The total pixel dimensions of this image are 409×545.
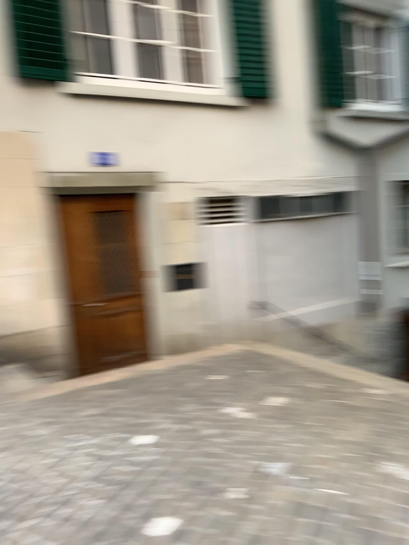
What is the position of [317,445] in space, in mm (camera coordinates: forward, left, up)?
(2543, -636, -997)

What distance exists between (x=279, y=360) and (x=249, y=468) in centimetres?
206

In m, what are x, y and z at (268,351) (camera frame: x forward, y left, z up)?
(4.73, -0.67, -0.88)

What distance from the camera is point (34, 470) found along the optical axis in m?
2.47

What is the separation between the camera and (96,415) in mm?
3160

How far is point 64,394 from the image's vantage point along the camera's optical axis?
3.66m

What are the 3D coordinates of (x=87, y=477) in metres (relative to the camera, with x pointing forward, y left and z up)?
(2.37, 0.61, -1.10)

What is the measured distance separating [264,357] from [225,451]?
1985 mm

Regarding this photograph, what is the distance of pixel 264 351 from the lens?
474 centimetres

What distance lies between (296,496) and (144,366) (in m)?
2.47

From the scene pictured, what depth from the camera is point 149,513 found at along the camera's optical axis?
206 cm

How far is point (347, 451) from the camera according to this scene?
2.46 meters

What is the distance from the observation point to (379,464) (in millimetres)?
2326

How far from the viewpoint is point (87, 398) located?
3.52m

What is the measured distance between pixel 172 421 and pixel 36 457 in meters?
0.84

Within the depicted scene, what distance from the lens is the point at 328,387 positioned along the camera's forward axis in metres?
3.47
